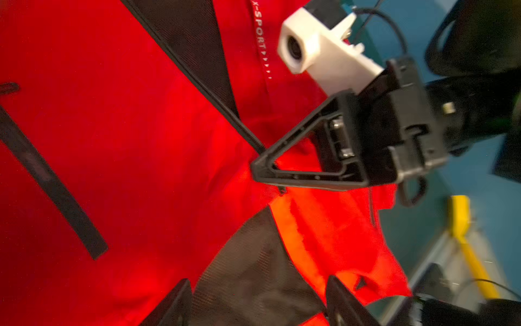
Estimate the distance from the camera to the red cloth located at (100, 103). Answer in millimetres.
~180 mm
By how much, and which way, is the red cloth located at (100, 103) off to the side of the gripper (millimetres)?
left by 152 mm
